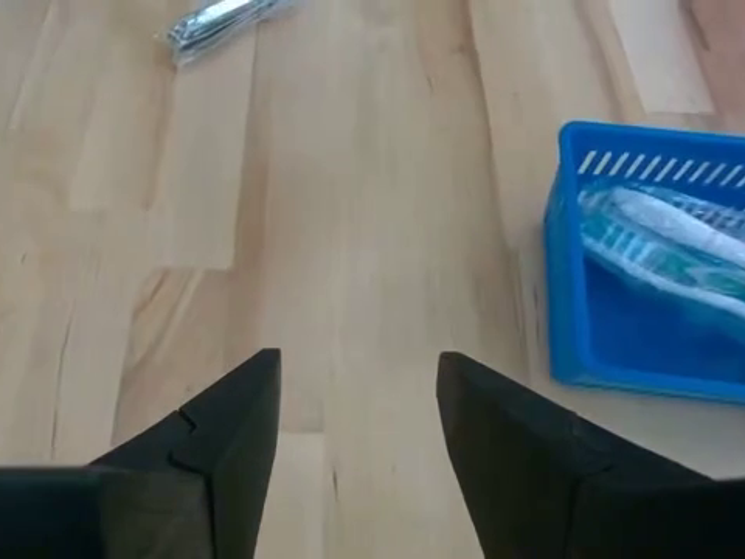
Which side edge, right or left, could the blue basket at (616,350) reach with the shorter sideways trip?
Answer:
right
Turning the picture 90 degrees anticlockwise into portrait, which half would hold the blue basket at (616,350), the top or bottom?
Answer:
top
